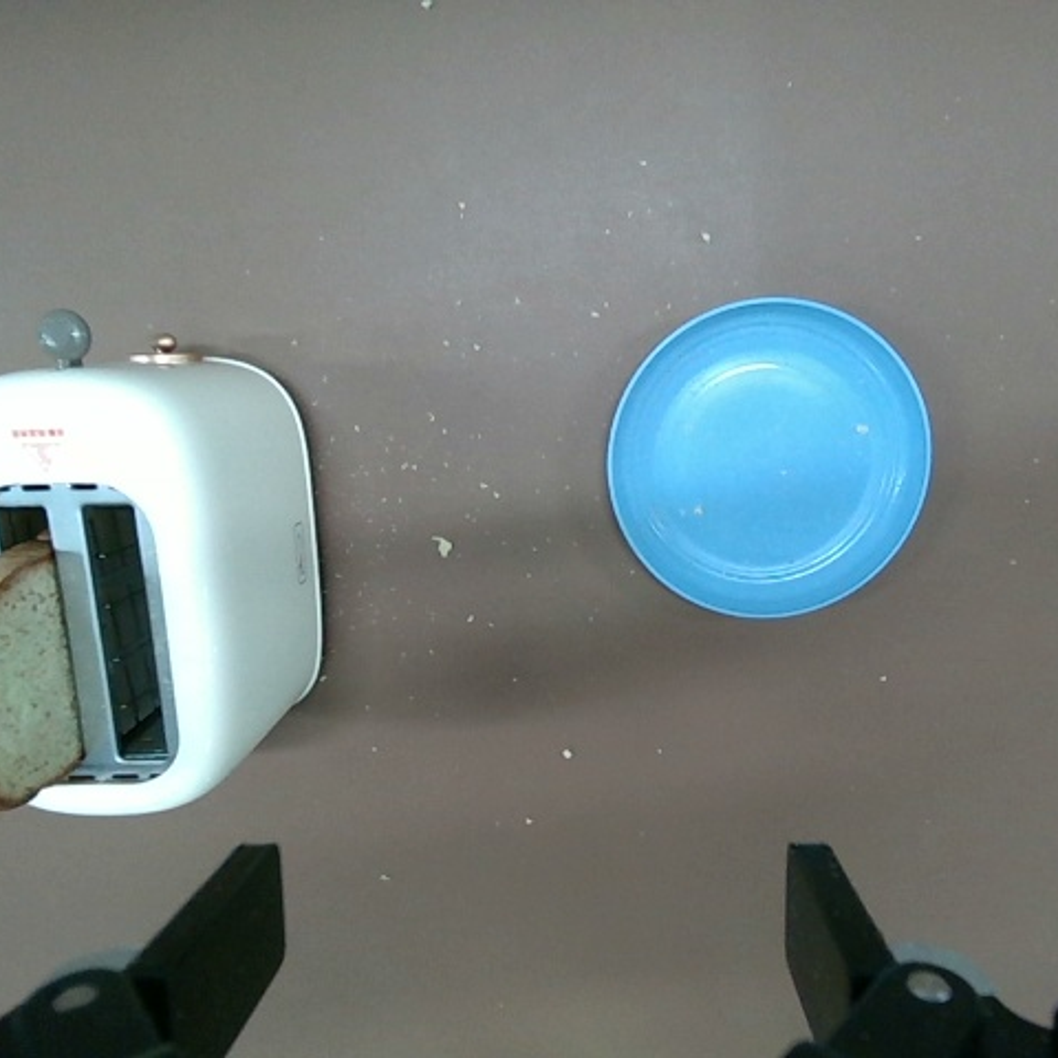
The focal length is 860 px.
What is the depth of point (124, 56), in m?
0.497
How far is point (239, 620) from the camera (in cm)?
43.0
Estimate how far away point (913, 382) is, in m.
0.510
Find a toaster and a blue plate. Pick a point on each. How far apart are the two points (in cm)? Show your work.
Toaster: at (159, 463), depth: about 38.8 cm
Blue plate: at (772, 435), depth: about 53.9 cm
Offset in the image plane: about 31.3 cm
Depth offset = 53.9 - 38.8 = 15.1 cm
Distance = sqrt(offset in the image plane^2 + depth offset^2) = sqrt(31.3^2 + 15.1^2) = 34.8 cm
